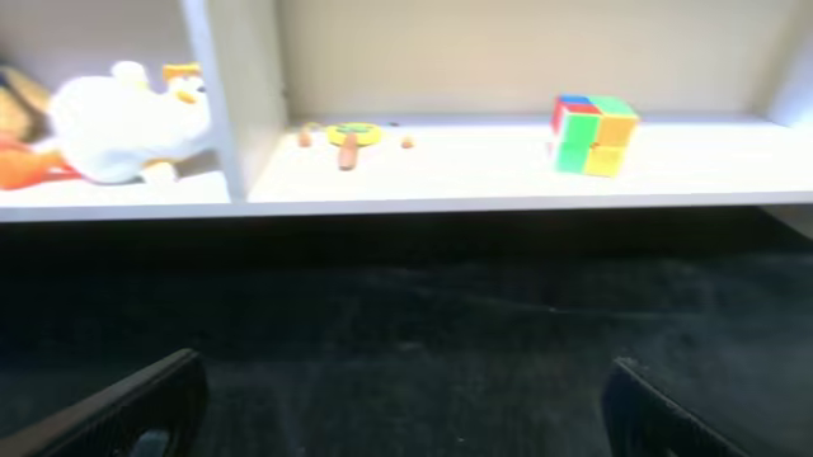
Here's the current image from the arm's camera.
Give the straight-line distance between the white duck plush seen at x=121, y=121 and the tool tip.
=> 27.1 centimetres
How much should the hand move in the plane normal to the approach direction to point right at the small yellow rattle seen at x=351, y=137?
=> Left by 5.4 centimetres, down by 3.0 centimetres
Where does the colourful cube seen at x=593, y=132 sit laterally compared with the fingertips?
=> Right by 13.9 centimetres
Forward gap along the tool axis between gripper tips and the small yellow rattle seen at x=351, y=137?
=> 30.1 centimetres
